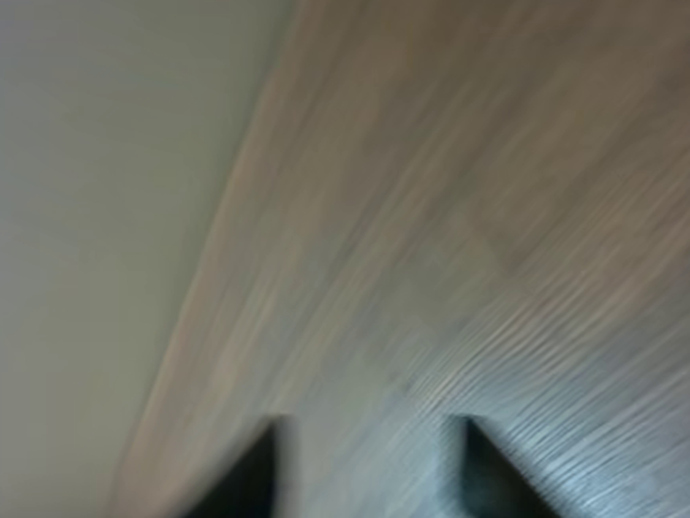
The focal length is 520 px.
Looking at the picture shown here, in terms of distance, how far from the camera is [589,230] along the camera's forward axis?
0.648 ft

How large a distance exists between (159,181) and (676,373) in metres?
0.500

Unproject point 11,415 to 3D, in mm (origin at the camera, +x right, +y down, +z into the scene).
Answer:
(-432, 204, 693)

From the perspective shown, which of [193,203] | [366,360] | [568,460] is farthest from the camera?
[193,203]

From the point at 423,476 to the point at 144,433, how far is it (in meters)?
0.608

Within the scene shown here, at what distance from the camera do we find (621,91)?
0.622 feet

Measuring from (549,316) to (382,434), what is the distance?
0.441 feet

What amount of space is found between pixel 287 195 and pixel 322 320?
0.118 meters

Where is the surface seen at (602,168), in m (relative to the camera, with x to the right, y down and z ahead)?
(0.101, -0.035, 0.194)

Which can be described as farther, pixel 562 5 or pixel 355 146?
pixel 355 146

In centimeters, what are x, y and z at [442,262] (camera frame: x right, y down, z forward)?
(5.2, 0.2, 26.8)

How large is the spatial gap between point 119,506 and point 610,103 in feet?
3.119

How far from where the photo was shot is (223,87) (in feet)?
1.633

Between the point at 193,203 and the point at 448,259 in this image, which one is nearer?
the point at 448,259

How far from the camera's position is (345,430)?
33.1 cm

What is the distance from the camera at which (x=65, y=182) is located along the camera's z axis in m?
0.511

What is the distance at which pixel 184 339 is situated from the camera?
2.079ft

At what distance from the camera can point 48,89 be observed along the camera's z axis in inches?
17.76

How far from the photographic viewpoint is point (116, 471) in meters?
0.858

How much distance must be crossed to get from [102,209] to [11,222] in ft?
0.265

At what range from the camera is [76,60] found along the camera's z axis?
1.454 ft

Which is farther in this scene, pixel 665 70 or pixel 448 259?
pixel 448 259

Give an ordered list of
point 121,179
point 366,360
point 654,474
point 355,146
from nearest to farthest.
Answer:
1. point 654,474
2. point 366,360
3. point 355,146
4. point 121,179
